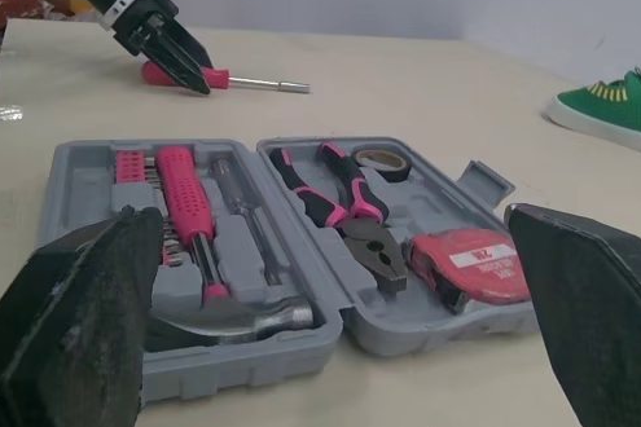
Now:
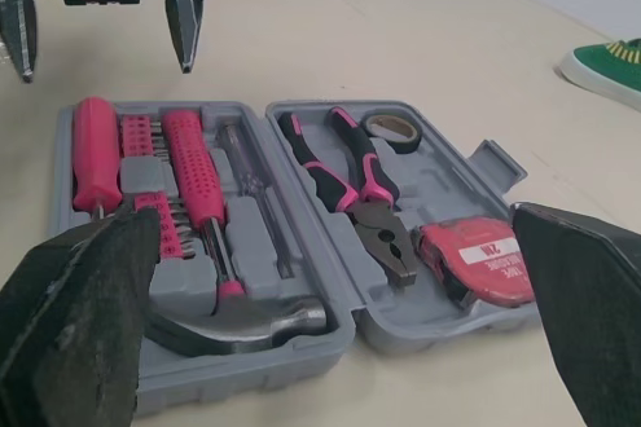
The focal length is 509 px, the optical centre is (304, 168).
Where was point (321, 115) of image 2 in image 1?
[312, 151]
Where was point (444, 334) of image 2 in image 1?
[437, 329]
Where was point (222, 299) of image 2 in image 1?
[207, 300]
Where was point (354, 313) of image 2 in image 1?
[342, 312]
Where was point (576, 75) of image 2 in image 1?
[563, 118]
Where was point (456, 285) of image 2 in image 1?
[448, 287]
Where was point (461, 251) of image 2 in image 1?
[452, 257]
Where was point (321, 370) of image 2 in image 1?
[310, 368]
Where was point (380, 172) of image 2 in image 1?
[368, 193]
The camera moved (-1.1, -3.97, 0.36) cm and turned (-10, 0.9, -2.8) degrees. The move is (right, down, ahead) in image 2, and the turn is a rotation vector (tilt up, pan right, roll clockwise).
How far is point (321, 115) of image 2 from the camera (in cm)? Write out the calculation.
Same point in image 1: (312, 151)
Lens distortion: small
Without the rotation = (312, 151) rotated by (10, -0.9, 2.8) degrees = (307, 61)
Shift in y = 61 - 115 = -54 px
Pixels from centre = 61 - 168 = -107 px
Depth = (focal length * move down - pixels from centre * move ahead) / shift = (509 * (-3.97) - (-107) * 0.36) / (-54) = (-2020.73 - (-38.52)) / (-54) = -1982.21 / (-54) = 36.7 cm
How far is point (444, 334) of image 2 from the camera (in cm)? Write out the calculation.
Same point in image 1: (437, 329)
Lens distortion: small
Without the rotation = (437, 329) rotated by (10, -0.9, 2.8) degrees = (418, 241)
Shift in y = 241 - 334 = -93 px
Pixels from centre = 241 - 168 = 73 px
Depth = (focal length * move down - pixels from centre * move ahead) / shift = (509 * (-3.97) - 73 * 0.36) / (-93) = (-2020.73 - 26.28) / (-93) = -2047.01 / (-93) = 22.0 cm
